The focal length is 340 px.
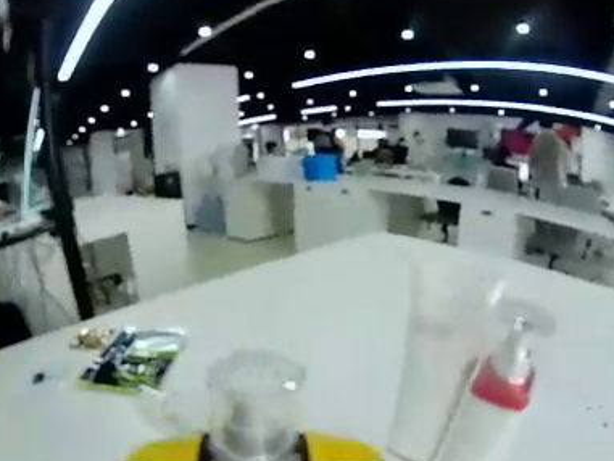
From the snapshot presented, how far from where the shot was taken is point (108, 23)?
2.785 meters

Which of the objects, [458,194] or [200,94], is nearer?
[458,194]

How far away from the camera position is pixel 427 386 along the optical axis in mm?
173

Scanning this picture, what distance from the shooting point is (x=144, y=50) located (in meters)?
3.739

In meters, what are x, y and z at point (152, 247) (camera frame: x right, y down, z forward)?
(-0.931, 0.084, 1.895)

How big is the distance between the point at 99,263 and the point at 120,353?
79.69 inches

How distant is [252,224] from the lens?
12.415 feet

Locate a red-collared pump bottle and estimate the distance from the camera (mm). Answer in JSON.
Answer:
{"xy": [492, 413], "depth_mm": 141}

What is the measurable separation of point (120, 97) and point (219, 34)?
7.609 feet

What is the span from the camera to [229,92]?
15.190 feet

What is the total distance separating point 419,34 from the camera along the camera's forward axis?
3.632m

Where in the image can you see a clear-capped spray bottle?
(253, 403)

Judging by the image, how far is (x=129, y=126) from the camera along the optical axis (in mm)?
5089

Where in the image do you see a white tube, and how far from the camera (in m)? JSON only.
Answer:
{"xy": [437, 360], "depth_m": 0.171}

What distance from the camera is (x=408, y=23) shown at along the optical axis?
133.20 inches

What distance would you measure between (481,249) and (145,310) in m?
2.064

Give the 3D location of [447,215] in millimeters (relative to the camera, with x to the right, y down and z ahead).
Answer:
(1342, -182, 3044)

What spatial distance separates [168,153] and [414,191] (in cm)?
335.8

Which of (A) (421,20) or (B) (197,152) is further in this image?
(B) (197,152)

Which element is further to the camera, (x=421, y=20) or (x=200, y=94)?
(x=200, y=94)
